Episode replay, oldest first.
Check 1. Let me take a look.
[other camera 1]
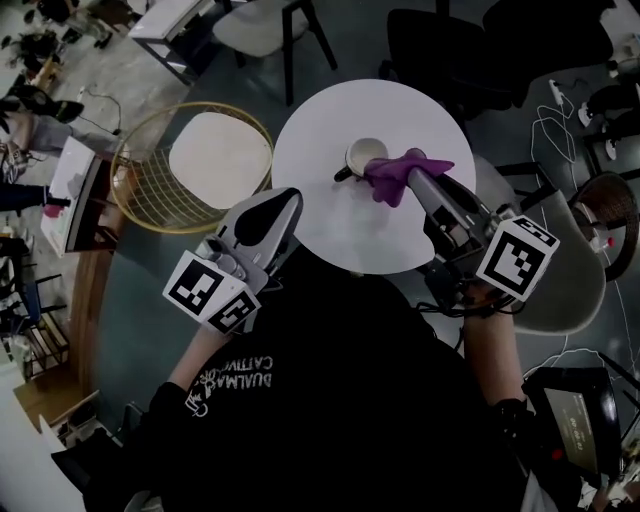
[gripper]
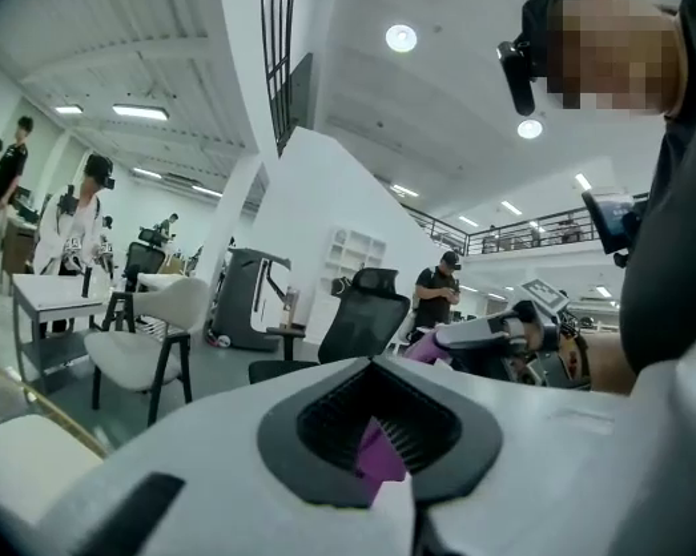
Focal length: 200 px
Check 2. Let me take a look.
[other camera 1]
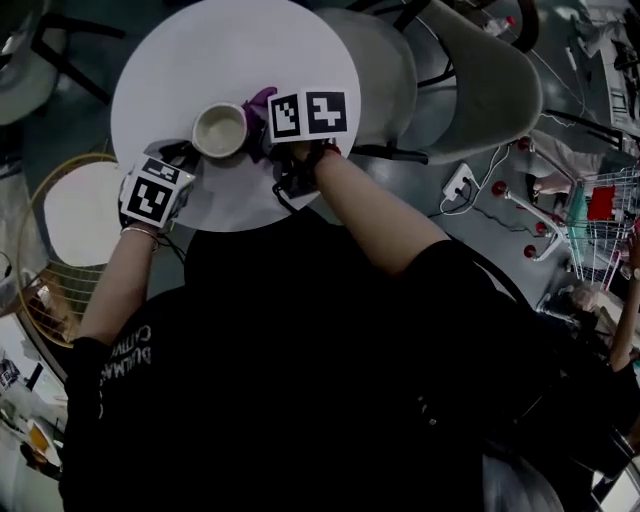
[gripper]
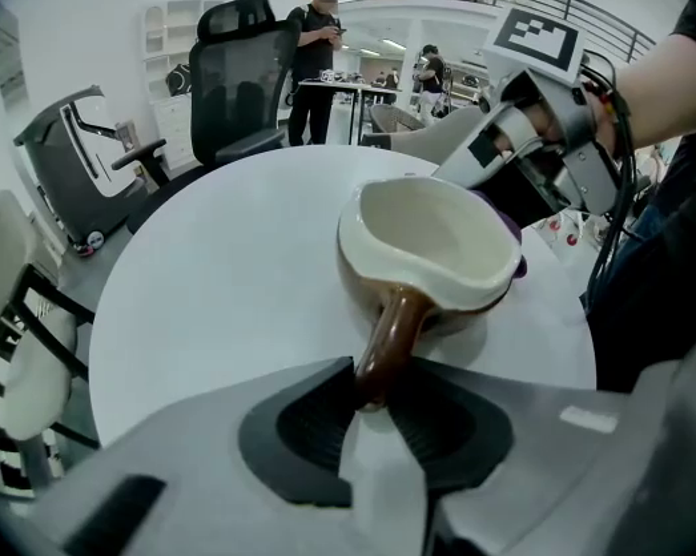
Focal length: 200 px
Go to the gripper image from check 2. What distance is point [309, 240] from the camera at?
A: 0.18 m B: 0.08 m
A

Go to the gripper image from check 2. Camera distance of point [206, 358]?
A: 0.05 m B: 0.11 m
B

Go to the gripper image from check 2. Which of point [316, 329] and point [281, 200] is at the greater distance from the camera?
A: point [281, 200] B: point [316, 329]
A

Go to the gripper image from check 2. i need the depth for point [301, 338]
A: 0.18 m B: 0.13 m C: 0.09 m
B

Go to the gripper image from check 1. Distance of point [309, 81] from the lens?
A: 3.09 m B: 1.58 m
A

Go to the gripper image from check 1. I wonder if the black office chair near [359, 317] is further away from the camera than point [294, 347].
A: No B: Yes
A

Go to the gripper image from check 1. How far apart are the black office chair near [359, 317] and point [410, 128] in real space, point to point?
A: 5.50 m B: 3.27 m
A

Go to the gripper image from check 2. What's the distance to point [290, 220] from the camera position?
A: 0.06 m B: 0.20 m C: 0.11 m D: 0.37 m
B

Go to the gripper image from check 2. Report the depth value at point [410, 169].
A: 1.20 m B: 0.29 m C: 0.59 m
B

